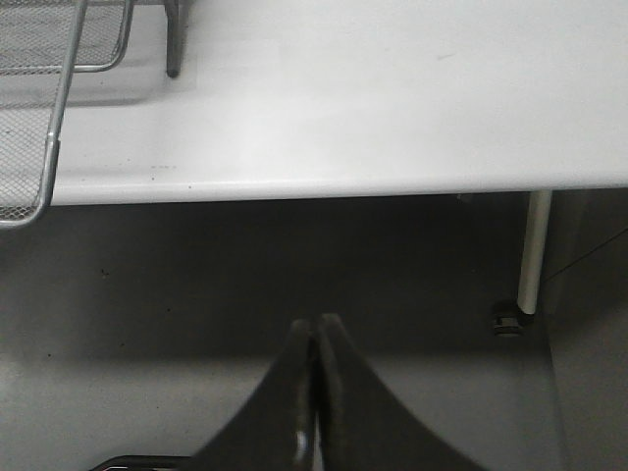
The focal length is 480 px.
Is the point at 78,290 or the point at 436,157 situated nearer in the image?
the point at 436,157

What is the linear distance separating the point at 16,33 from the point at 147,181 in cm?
19.7

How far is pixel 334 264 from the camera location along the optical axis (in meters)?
1.187

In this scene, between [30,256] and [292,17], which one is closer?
[292,17]

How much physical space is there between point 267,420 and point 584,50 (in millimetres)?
493

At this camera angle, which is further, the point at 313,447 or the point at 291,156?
the point at 291,156

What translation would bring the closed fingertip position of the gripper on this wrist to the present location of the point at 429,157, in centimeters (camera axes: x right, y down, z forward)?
(9.5, -9.0, 29.5)

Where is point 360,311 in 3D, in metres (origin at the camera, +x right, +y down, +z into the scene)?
(0.102, 0.206, 1.143)

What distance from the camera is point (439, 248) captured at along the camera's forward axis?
3.924ft

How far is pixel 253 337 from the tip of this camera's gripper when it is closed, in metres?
1.046

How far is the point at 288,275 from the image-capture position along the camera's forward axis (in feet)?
3.872

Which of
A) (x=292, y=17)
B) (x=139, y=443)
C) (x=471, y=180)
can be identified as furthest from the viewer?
(x=139, y=443)

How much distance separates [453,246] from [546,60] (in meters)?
0.789

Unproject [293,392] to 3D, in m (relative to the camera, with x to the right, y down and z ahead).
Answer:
(-0.004, 0.028, 0.080)

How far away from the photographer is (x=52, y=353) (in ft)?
3.686

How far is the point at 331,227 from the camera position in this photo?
4.010ft

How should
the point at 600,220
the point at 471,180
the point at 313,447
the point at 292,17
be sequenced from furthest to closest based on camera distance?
the point at 600,220, the point at 292,17, the point at 471,180, the point at 313,447

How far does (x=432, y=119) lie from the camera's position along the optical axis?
42.7cm

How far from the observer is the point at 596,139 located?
1.354 feet

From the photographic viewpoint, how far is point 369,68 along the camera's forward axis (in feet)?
1.486

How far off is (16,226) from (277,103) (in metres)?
0.238

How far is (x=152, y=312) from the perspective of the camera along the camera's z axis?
1155 mm

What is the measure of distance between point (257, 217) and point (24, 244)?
59.3 cm

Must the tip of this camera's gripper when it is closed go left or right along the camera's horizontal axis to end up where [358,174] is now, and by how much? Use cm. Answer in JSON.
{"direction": "right", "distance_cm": 3.4}

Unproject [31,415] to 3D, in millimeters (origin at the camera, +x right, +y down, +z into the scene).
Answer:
(-629, 419, 1065)

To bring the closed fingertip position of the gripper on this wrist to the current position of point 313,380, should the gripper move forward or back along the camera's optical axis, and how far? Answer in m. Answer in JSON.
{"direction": "back", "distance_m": 0.030}

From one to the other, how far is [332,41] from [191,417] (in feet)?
2.916
